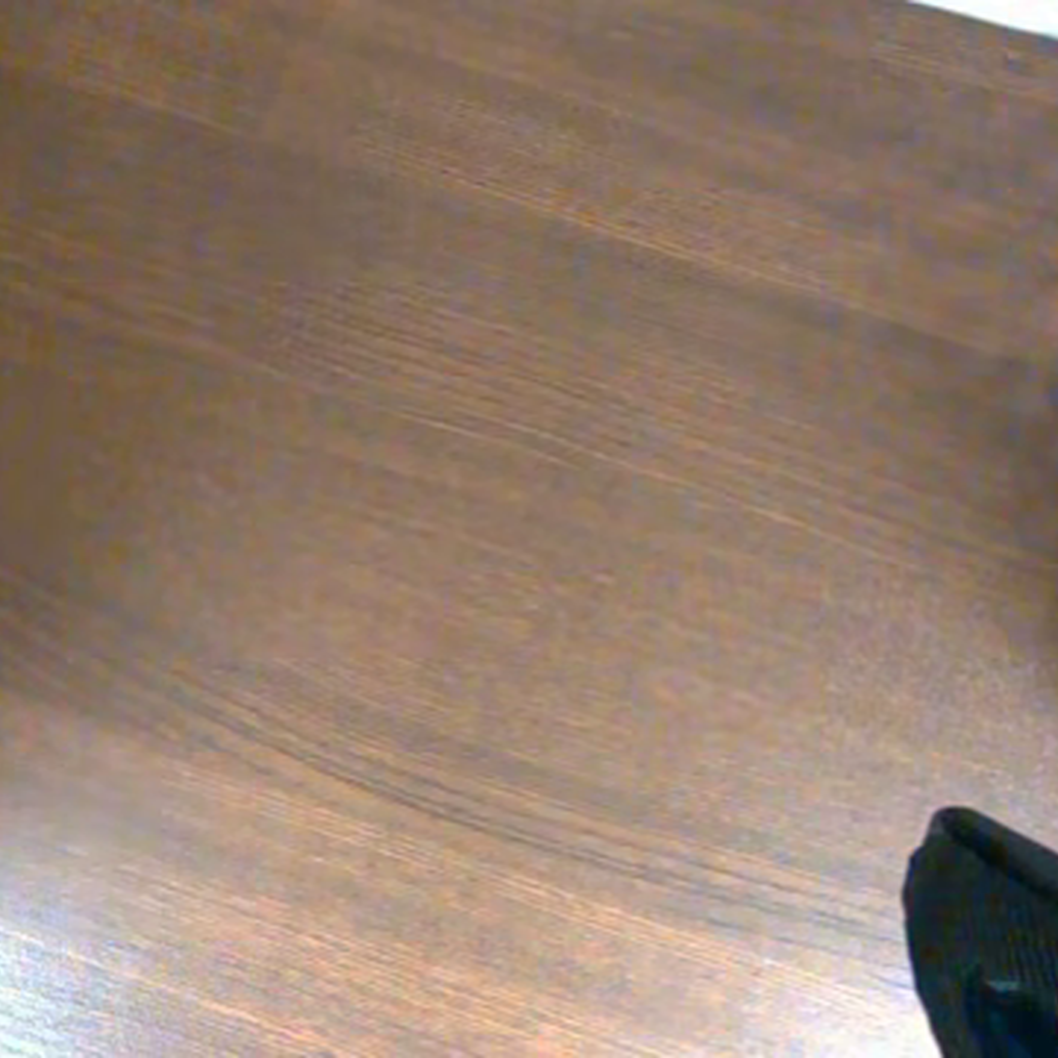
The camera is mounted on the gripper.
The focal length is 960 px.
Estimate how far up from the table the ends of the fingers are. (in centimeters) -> approx. 32.3 cm
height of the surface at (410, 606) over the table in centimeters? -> approx. 0.0 cm
